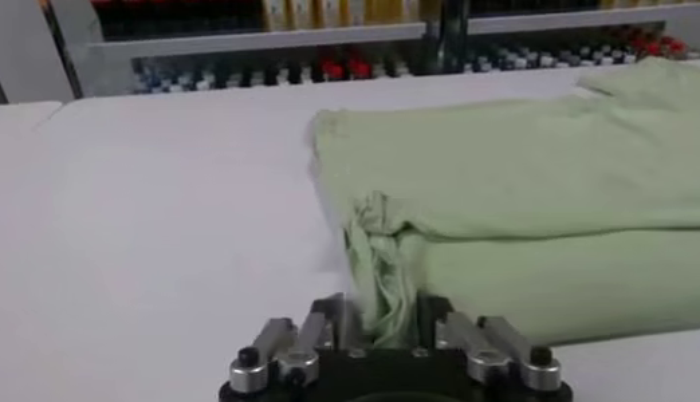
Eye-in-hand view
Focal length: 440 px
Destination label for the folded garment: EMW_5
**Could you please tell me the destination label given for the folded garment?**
The destination label is EMW_5.

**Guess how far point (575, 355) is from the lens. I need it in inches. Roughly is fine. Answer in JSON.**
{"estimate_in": 9}

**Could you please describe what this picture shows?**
A robotic gripper is at the edge of a white table, pinching part of a light green piece of fabric, with shelves of bottles in the background.

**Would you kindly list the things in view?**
There is a light green cloth item, a white table, a black and silver gripper, and shelves holding many bottles.

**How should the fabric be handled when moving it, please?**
Grip it gently and avoid snagging.

